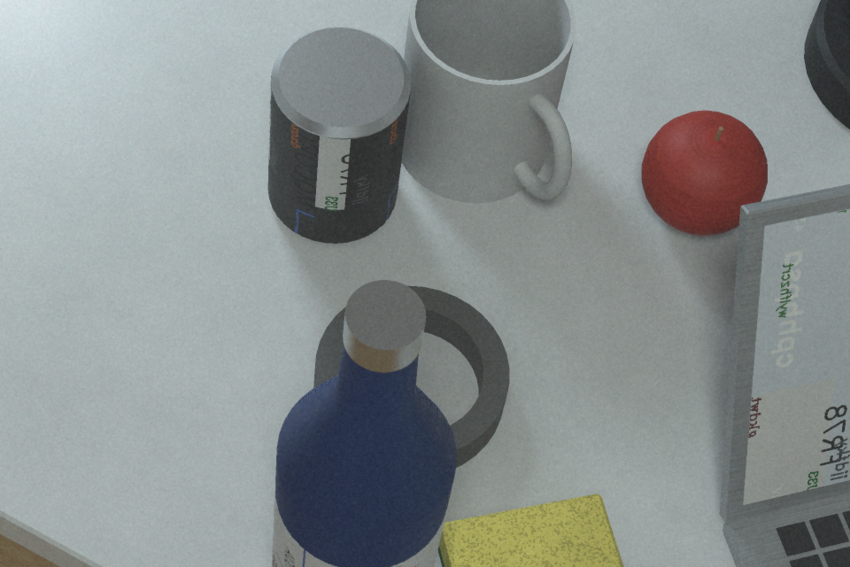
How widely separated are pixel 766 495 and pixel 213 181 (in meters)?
0.358

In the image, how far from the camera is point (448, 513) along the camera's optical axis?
38.74 inches

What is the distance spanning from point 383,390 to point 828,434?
0.341 metres

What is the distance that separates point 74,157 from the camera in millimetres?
1080

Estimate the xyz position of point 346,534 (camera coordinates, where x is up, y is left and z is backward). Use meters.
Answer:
(-0.103, 0.032, -0.772)

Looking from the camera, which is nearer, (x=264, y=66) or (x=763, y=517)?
(x=763, y=517)

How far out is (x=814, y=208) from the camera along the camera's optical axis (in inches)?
34.79

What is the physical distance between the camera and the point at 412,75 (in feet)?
3.377

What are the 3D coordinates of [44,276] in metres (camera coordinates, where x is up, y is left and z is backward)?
(0.004, 0.210, -1.037)

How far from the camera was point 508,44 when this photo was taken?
109.6 cm

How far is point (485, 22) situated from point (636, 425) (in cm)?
25.0

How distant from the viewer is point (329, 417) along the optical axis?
0.749m

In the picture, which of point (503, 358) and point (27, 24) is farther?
point (27, 24)

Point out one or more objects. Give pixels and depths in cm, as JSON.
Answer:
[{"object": "mug", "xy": [482, 117], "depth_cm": 101.7}]

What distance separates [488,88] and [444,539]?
0.238m

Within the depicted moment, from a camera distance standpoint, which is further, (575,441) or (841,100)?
(841,100)

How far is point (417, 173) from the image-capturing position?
1.086 metres

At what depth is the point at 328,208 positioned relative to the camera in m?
1.029
